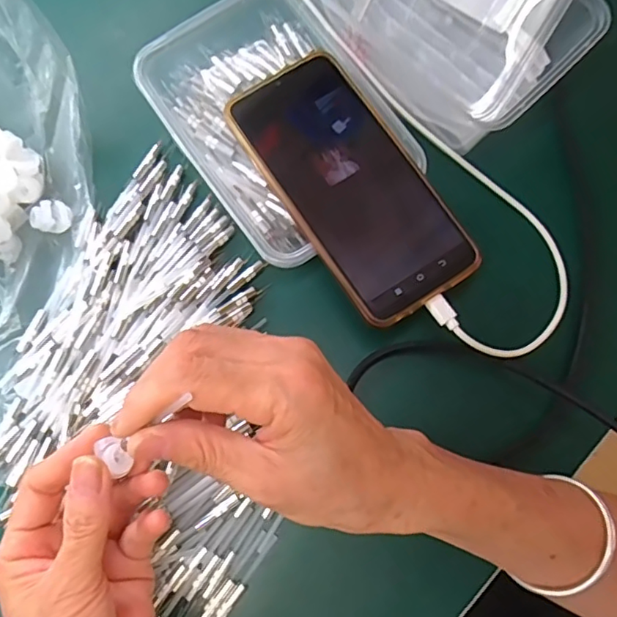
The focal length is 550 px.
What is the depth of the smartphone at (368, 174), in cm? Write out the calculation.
Opposite edges: (271, 77), (430, 299)
True size parallel to the image plane ≈ 16.0 cm
Size in pixels = √((430 - 271)² + (299 - 77)²) = 273 px
Distance = focal length × true size / size in pixels = 550 × 16.0 / 273 = 32.2 cm
